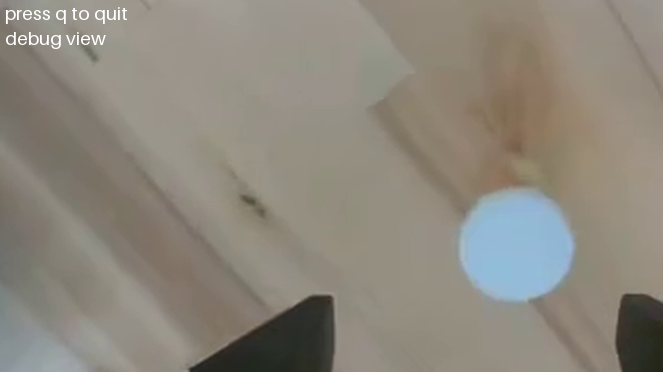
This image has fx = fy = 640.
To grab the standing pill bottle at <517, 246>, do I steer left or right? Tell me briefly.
Going by the photo, right.
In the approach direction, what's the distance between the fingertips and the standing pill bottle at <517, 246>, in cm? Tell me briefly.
Still 3.6 centimetres.
